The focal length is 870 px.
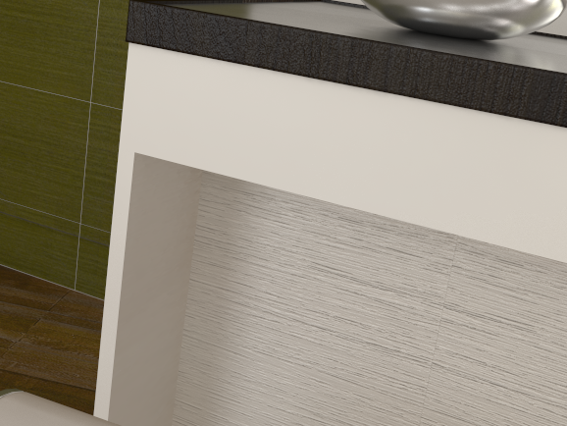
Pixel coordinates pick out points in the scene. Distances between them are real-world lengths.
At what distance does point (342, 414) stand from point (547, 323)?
0.34 metres

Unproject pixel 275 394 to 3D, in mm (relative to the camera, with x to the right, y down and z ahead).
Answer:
(-14, 281, 1371)

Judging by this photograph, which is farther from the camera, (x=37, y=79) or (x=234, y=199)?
(x=37, y=79)

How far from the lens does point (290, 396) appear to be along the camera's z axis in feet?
4.47

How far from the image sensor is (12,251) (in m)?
3.03

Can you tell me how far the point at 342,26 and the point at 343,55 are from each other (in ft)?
0.60

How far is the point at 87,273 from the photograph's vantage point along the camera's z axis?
2911 millimetres

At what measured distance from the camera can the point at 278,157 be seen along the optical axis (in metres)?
1.05

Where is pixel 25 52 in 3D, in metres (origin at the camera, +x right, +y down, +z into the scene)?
(-0.86, -0.53, 2.82)

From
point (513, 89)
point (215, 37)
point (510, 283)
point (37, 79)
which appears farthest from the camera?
point (37, 79)

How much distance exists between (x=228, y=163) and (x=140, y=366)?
395 millimetres

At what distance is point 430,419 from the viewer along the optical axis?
1.28 metres

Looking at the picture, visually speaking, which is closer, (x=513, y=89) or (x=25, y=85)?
(x=513, y=89)

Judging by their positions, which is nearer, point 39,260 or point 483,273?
point 483,273

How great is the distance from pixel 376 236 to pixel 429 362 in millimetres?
193

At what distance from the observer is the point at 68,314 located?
2.77m

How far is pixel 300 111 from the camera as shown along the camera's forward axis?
1.03m

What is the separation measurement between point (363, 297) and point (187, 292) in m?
0.29

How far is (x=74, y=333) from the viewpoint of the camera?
8.72 feet

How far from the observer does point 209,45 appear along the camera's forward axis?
1.05 m

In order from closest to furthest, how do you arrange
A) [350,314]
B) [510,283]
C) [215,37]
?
[215,37], [510,283], [350,314]

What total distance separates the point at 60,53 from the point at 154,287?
1691 mm

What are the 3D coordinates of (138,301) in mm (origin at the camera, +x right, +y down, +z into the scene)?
(-208, 128, 1247)
